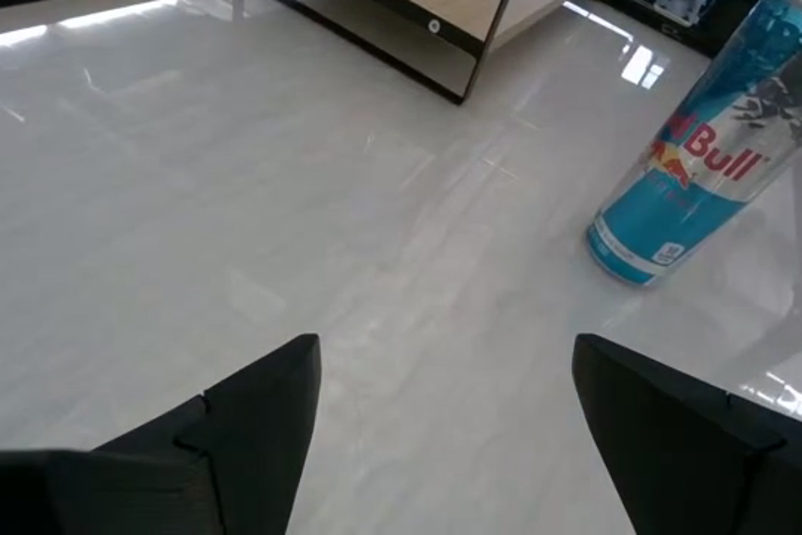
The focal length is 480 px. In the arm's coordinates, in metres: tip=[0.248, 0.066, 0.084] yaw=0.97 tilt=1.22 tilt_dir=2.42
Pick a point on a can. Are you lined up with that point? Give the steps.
Can: at (787, 79)
Spot straight below the gripper: (368, 489)
Error right in the image ~ 0.120 m
Error up in the image ~ 0.113 m
Image right, in the arm's axes = (cos(yaw), sin(yaw)) = (cos(0.97), sin(0.97)) = (0.565, 0.825)
Image up, in the arm's axes = (-sin(yaw), cos(yaw)) = (-0.825, 0.565)
Move = error right * image right + error up * image up = 0.120 * (0.565, 0.825) + 0.113 * (-0.825, 0.565) = (-0.025, 0.163) m
Goal = tip + move = (0.248, 0.066) + (-0.025, 0.163) = (0.223, 0.229) m
Length of the move = sqrt((-0.025)**2 + 0.163**2) = 0.165 m
Lined up (within 0.02 m)? 0.165 >= 0.02, so no
